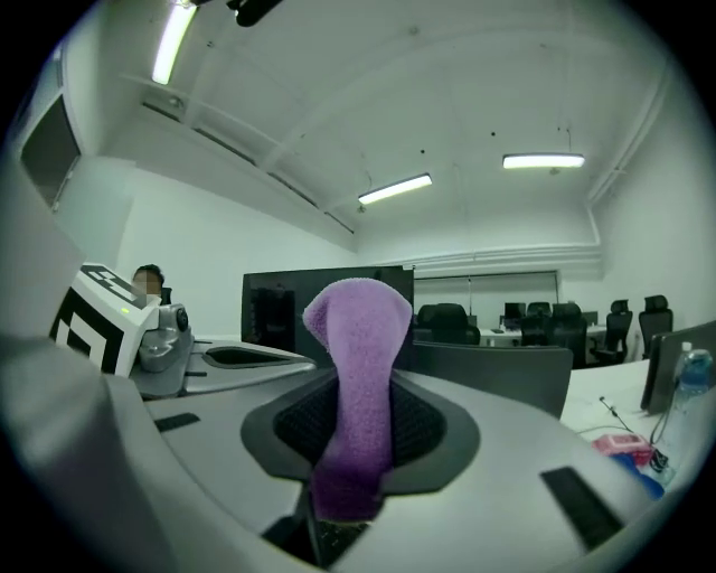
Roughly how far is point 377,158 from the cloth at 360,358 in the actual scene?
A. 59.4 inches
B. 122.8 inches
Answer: B
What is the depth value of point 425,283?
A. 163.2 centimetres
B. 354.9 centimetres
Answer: B
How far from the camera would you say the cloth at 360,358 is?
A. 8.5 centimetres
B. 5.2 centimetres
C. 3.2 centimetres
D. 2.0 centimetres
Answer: A
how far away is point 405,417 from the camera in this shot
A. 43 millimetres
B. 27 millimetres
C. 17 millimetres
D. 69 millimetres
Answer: D
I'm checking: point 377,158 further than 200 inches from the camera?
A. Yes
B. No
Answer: B
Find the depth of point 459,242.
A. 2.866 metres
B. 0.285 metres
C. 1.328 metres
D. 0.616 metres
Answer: A
